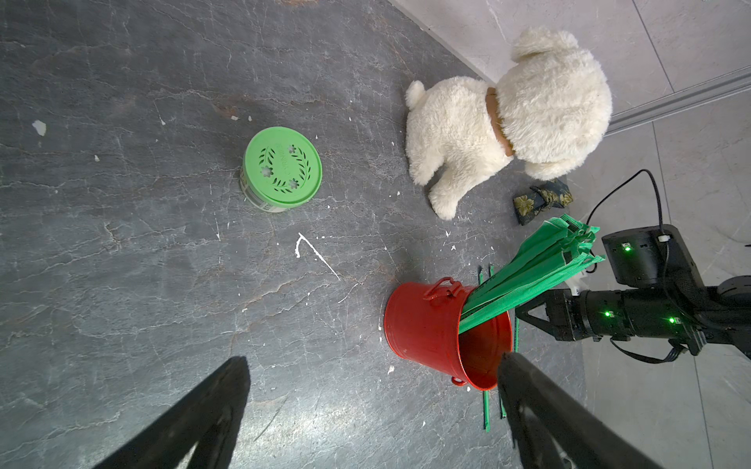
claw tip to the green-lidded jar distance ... 182 mm
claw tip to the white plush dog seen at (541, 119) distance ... 302 mm
